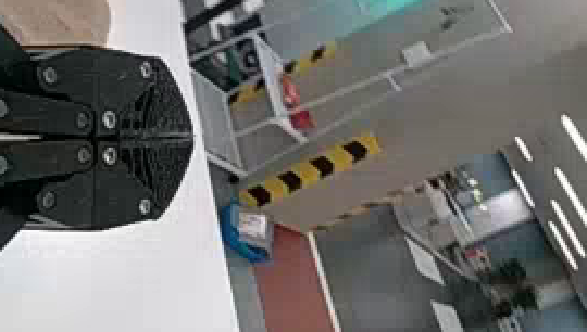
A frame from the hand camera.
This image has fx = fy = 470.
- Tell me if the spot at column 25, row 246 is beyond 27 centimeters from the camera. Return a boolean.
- True
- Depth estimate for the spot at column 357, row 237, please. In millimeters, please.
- The depth of the spot at column 357, row 237 is 4504 millimeters.
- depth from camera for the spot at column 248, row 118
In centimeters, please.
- The spot at column 248, row 118 has a depth from the camera of 271.5 centimeters.
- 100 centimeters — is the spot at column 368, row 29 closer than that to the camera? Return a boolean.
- False
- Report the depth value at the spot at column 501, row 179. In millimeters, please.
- The camera sees the spot at column 501, row 179 at a depth of 13546 millimeters.
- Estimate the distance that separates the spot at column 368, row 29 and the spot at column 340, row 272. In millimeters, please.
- The 3D distance between the spot at column 368, row 29 and the spot at column 340, row 272 comes to 1884 millimeters.
